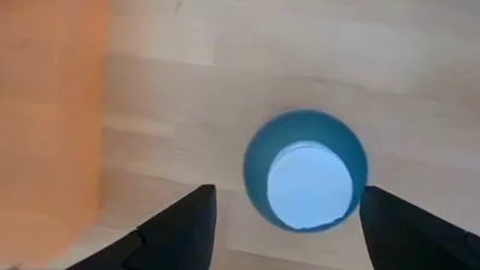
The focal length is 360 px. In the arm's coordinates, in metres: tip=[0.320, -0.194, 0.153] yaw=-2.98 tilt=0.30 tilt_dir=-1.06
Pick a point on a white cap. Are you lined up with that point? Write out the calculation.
White cap: at (305, 172)
Going straight down, the gripper lands at: (292, 196)
Error right in the picture: about 0.003 m
Error up in the picture: about 0.009 m
Picture right, in the arm's axes = (cos(yaw), sin(yaw)) = (cos(-2.98), sin(-2.98)) = (-0.987, -0.161)
Picture up, in the arm's axes = (-sin(yaw), cos(yaw)) = (0.161, -0.987)
Move = error right * picture right + error up * picture up = 0.003 * (-0.987, -0.161) + 0.009 * (0.161, -0.987) = (-0.002, -0.009) m
New position = tip + move = (0.320, -0.194) + (-0.002, -0.009) = (0.318, -0.203) m
Length of the move = sqrt((-0.002)^2 + (-0.009)^2) = 0.009 m
Lined up (within 0.02 m)? 0.009 < 0.02, so yes
